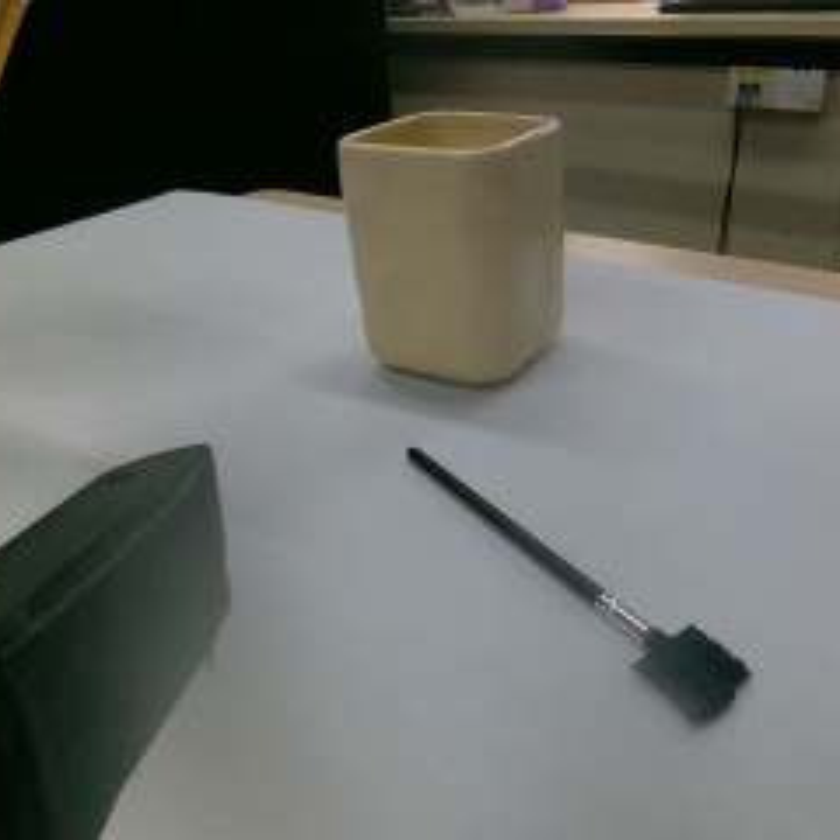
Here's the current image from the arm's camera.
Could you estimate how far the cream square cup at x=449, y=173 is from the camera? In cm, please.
about 30.2 cm
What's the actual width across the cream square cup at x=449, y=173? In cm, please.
about 9.7 cm
